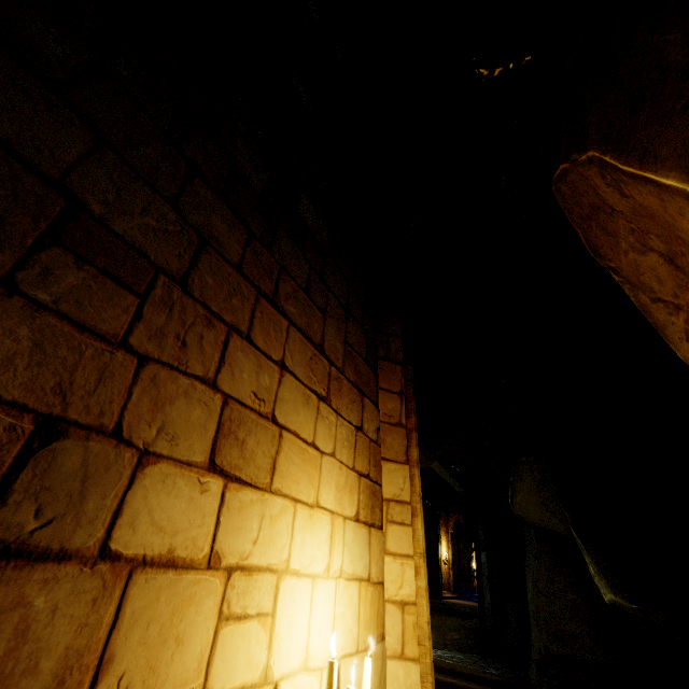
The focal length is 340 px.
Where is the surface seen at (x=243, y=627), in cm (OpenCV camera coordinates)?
(-41, 116, 141)

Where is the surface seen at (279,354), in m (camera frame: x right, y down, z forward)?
(-0.38, 0.06, 2.04)

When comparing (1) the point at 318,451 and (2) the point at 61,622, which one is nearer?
(2) the point at 61,622

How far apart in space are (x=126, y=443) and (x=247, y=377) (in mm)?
661

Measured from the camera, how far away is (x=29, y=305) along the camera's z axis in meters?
1.01

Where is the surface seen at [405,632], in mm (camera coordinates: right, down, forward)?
(440, 2082, 2490)

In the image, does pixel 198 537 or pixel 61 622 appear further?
pixel 198 537

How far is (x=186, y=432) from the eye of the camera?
1377 millimetres

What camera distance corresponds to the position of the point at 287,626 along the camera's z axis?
1.63 m

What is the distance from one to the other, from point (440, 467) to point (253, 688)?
1081 centimetres

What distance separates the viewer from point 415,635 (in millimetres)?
2500

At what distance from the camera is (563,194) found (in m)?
2.17

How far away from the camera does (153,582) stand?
1.14 metres

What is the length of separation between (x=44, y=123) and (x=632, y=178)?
7.14 feet

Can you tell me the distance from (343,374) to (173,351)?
5.11 feet

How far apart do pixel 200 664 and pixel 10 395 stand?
1.11 meters

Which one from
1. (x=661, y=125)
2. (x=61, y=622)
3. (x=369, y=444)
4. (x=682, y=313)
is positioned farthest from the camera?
(x=369, y=444)

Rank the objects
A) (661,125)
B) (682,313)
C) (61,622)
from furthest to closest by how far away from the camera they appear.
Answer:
(682,313) > (661,125) > (61,622)

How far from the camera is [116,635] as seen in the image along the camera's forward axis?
102 cm

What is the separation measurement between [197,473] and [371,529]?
1703 mm

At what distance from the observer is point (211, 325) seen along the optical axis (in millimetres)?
1617

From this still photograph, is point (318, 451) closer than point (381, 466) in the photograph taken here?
Yes

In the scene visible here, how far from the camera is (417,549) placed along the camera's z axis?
276cm
